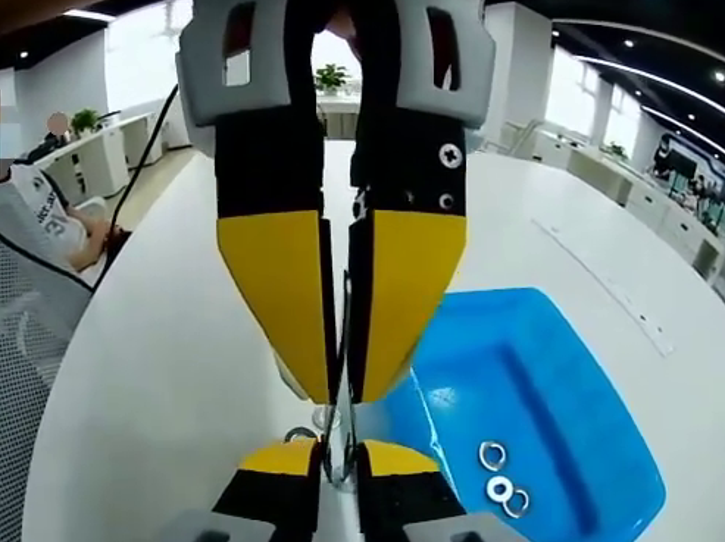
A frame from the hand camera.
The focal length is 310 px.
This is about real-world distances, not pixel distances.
The distance separating the spot at pixel column 106, row 290 and the spot at pixel column 136, row 426 is roughly 17 cm.
The spot at pixel column 247, row 341 lies at roughly 20 cm from the camera.
The distance from the camera to the spot at pixel column 588, row 441 is 12 cm.
In camera coordinates, the spot at pixel column 106, row 290 has a depth of 23 cm.
The spot at pixel column 484, row 335 is at a depth of 20 cm.
The spot at pixel column 516, row 445 lies at roughly 15 cm from the camera.
